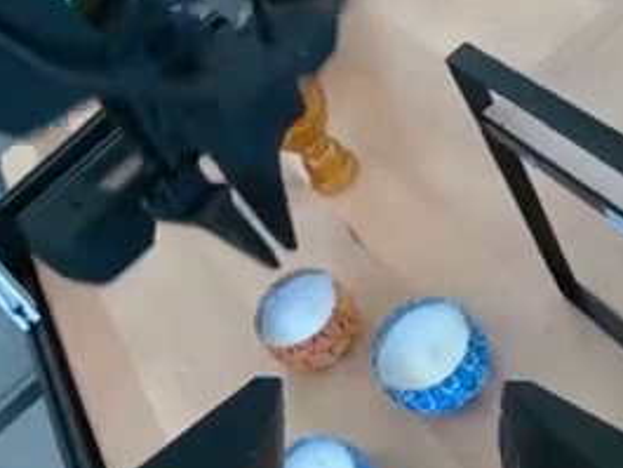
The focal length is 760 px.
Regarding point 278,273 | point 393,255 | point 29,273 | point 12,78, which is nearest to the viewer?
point 12,78

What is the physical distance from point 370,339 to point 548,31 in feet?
0.848

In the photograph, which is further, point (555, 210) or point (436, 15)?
point (436, 15)

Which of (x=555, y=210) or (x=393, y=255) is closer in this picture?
(x=555, y=210)

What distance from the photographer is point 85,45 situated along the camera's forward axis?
29.3 centimetres

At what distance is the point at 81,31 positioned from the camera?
289mm

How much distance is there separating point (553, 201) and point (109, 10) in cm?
28.2

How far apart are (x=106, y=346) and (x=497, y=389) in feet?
1.053

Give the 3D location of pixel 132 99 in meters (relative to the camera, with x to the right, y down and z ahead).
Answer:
(-0.078, -0.058, 0.339)

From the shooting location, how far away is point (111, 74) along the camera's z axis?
30.8 centimetres

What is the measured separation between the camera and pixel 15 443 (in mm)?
1897

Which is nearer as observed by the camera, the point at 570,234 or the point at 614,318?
the point at 614,318

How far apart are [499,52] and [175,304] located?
0.996 ft

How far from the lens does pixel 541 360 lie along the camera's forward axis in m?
0.404

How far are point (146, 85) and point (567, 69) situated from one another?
6.85 inches

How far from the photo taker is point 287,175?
603 millimetres

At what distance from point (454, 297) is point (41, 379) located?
34.5 cm

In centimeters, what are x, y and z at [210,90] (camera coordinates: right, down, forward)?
(-4.3, -6.0, 33.0)

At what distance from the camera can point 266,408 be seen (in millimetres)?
92

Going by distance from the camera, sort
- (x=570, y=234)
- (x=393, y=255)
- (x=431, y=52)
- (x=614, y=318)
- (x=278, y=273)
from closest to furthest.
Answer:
(x=614, y=318), (x=570, y=234), (x=393, y=255), (x=278, y=273), (x=431, y=52)

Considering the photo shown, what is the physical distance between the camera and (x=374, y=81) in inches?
24.20

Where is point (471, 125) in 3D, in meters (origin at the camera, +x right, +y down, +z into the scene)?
(0.111, -0.074, 0.532)

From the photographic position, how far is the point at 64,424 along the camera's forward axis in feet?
1.850
